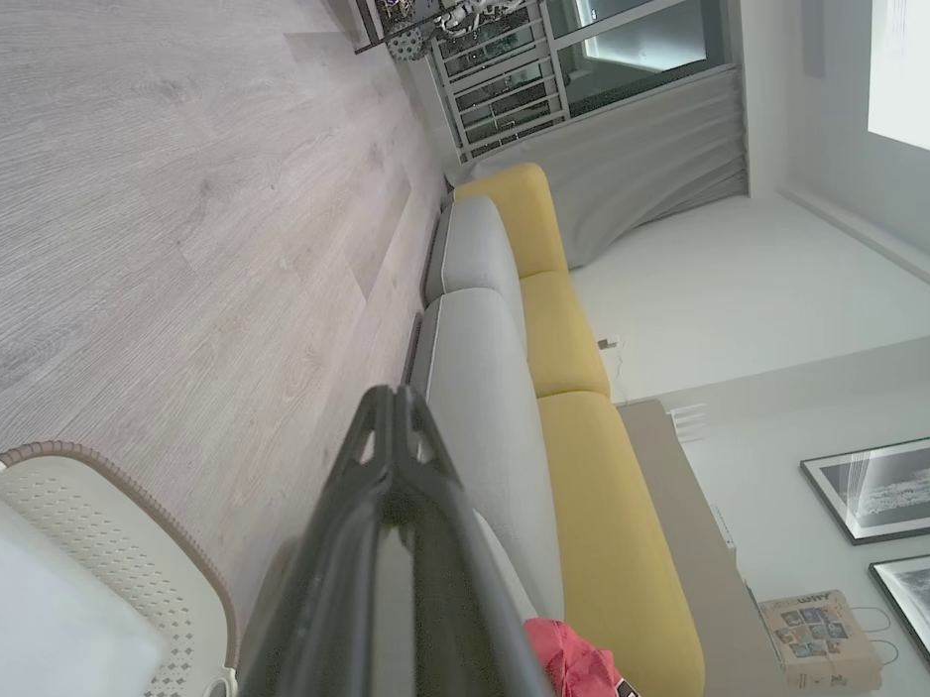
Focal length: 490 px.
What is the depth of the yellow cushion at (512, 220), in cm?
302.2
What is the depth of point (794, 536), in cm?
187.7
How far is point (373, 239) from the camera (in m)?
1.67
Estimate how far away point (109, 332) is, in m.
0.60
